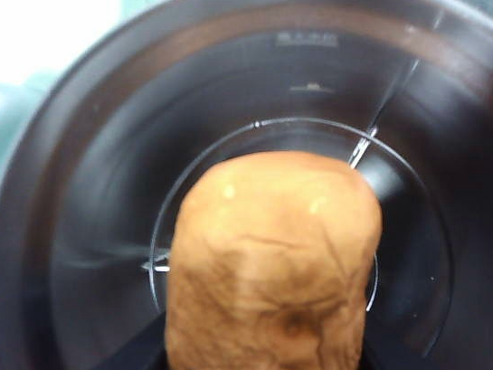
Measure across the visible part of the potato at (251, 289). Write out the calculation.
Real size ~ 3.8 cm
Edge pixels: (166, 286), (364, 294)
Apparent size = sqrt((364 - 166)**2 + (294 - 286)**2) = 198 px
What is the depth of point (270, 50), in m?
0.11
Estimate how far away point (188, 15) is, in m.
0.10
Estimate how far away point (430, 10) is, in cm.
8.9
